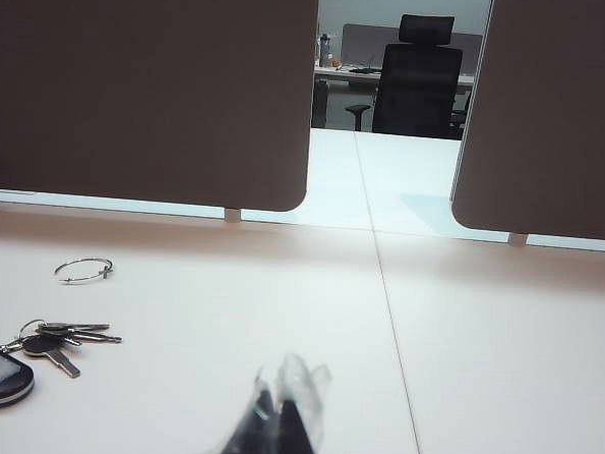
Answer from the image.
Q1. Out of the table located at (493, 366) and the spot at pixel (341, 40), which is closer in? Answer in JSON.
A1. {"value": "table located at (493, 366)"}

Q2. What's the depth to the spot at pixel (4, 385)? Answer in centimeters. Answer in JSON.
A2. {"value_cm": 33.2}

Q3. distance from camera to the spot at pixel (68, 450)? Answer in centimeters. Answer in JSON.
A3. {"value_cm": 29.7}

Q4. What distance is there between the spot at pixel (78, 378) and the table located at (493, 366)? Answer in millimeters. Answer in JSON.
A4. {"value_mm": 334}

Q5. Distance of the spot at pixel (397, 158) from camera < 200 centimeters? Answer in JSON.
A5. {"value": true}

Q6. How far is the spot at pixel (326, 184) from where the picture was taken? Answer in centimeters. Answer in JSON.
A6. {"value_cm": 84.6}

